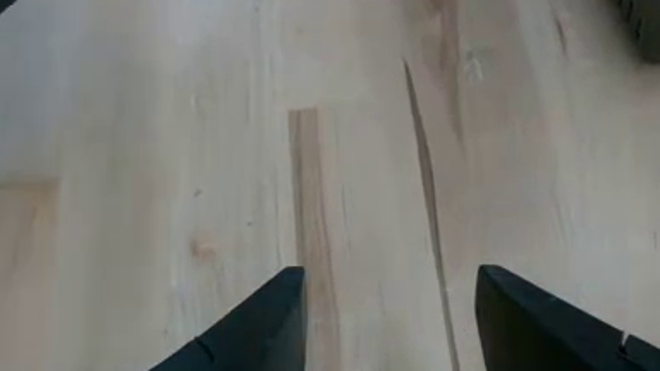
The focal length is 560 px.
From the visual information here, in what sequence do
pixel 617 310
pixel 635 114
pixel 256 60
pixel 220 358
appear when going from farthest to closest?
pixel 256 60 → pixel 635 114 → pixel 617 310 → pixel 220 358

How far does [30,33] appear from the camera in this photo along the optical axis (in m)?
0.242

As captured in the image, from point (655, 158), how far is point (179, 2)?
188 millimetres

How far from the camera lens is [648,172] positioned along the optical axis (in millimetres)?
170

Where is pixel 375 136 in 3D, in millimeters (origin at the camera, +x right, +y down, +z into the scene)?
(16, -17, 193)

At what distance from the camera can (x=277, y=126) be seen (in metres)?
0.202

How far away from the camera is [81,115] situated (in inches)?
8.64

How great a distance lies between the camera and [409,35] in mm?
207

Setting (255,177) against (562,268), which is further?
(255,177)

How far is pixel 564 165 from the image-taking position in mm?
176

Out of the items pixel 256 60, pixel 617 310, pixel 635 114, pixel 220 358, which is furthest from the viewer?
pixel 256 60

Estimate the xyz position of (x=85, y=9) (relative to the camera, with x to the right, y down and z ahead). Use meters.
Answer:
(-0.103, -0.074, 0.242)

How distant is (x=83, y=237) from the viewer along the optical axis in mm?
198

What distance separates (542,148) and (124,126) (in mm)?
150

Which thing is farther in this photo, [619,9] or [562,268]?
[619,9]

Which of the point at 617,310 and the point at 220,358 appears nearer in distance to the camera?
the point at 220,358

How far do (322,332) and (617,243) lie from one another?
93mm

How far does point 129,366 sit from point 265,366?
0.122 meters

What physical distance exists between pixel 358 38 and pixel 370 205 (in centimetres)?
6.7

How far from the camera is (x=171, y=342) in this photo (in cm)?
17.7

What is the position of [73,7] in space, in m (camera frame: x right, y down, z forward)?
(-0.109, -0.075, 0.243)

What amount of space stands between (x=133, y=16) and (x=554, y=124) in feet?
0.561

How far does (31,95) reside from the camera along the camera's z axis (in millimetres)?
228
